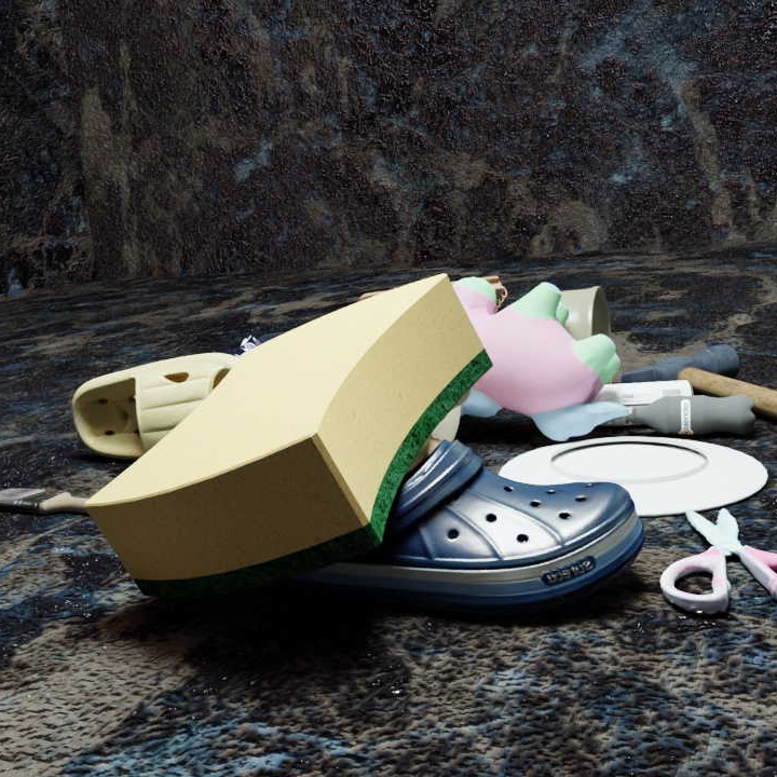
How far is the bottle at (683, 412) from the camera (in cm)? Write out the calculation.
Opposite edges: (610, 423), (754, 423)
Physical size ≈ 13.2 cm
Apparent size = 754 − 610 = 144 px
Focal length ≈ 990 px
Depth = focal length × physical size ÷ apparent size = 990 × 13.2 ÷ 144 = 90.8 cm
